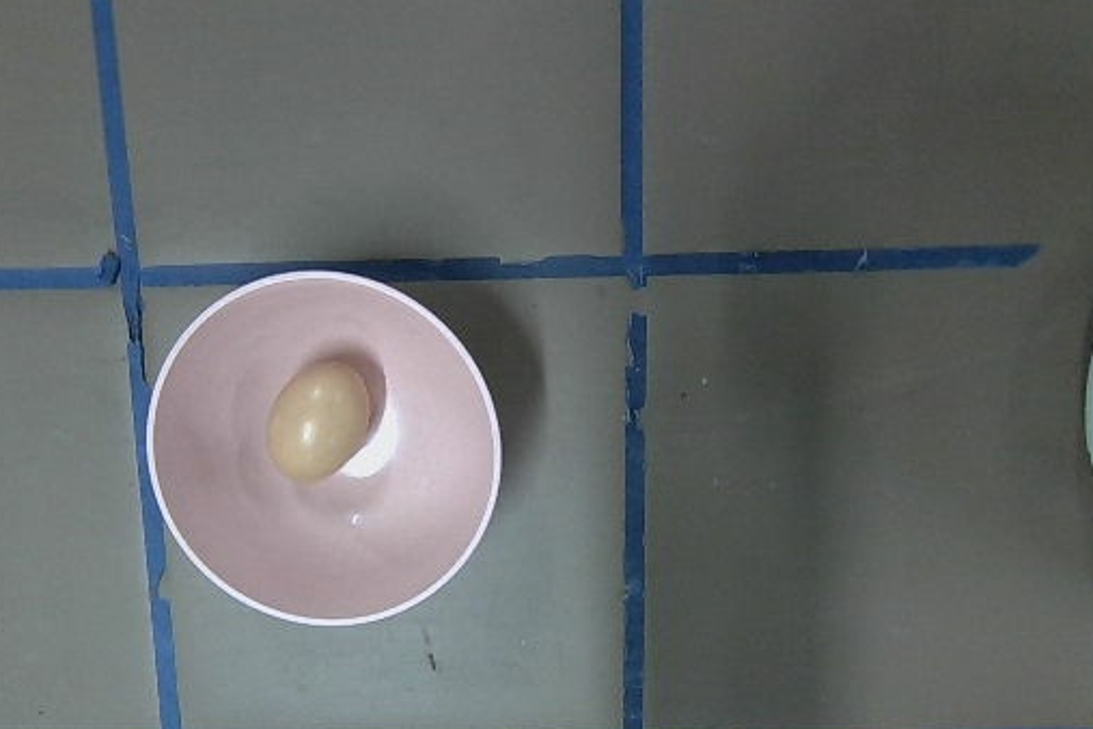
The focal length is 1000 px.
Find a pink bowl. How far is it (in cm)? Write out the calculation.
Position in the image: (358, 546)
Edge pixels: (147, 448), (499, 448)
Size in pixels = 499 - 147 = 352 px
Physical size ≈ 15.1 cm
Depth = focal length · physical size / size in pixels = 1000 · 15.1 / 352 = 42.9 cm
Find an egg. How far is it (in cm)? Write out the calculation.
Position in the image: (320, 417)
Edge pixels: (276, 463), (360, 379)
Size in pixels = √((360 - 276)² + (463 - 379)²) = 119 px
Physical size ≈ 5.4 cm
Depth = focal length · physical size / size in pixels = 1000 · 5.4 / 119 = 45.4 cm
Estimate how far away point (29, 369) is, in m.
0.487
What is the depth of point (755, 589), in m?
0.495
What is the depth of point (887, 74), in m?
0.444
